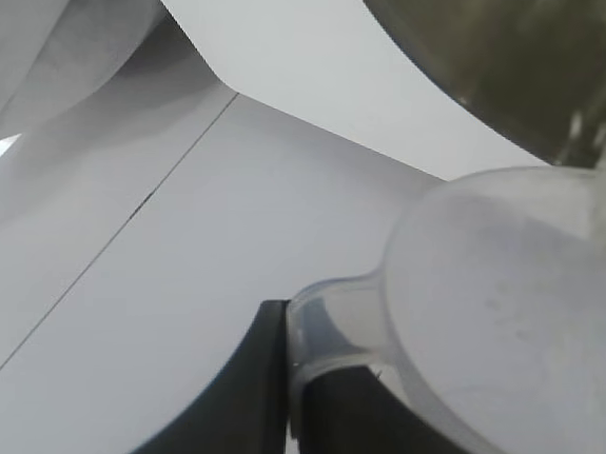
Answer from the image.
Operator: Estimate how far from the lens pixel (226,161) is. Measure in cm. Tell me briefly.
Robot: Relative to the camera, pixel (226,161) sits at a depth of 69.5 cm.
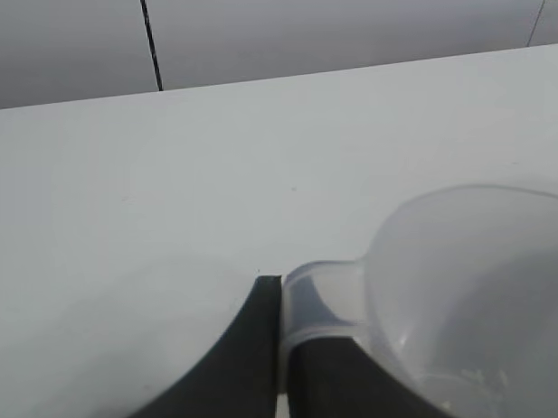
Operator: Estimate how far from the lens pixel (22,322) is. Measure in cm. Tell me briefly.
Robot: Relative to the camera, pixel (22,322) sits at a depth of 21.5 cm.
